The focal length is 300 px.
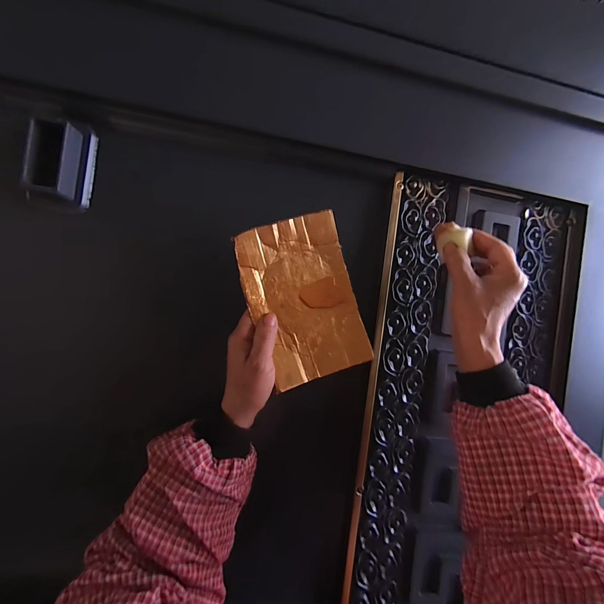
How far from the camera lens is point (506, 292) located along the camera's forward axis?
28.9 cm

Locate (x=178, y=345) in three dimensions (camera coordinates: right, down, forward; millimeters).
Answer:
(-250, 88, 611)

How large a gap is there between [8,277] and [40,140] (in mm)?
140

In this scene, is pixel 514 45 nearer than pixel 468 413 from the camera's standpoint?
No

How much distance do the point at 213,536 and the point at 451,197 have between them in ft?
1.520

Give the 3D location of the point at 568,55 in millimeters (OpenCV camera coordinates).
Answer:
(391, -361, 441)

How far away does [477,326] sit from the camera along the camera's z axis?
0.962 feet

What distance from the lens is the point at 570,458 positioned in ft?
0.820

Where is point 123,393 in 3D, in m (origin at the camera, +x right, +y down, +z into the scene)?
(-0.303, 0.156, 0.512)

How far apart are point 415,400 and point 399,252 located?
7.43 inches

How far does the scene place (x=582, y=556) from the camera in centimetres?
23.3

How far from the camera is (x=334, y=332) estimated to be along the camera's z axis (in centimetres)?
33.0

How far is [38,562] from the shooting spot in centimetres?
41.1

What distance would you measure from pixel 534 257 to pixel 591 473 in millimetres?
265

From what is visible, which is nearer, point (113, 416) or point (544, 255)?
point (544, 255)

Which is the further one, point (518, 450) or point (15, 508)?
point (15, 508)

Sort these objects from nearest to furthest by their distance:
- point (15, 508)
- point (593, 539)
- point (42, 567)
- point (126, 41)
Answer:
point (593, 539), point (126, 41), point (15, 508), point (42, 567)

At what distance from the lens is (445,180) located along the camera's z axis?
0.388 m

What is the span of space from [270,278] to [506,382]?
0.839ft

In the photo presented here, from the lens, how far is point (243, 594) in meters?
0.635

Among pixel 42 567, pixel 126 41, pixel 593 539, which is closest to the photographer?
pixel 593 539

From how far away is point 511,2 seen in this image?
1.358ft

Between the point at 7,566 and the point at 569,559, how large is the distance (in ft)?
2.017
